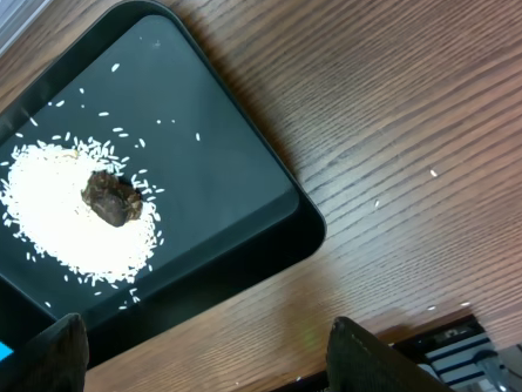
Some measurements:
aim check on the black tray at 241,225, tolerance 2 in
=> no
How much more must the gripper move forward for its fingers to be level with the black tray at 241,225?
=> 18.3 cm
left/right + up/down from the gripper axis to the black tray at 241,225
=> 2.6 cm to the right; 6.9 cm down
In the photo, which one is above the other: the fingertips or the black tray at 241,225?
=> the black tray at 241,225
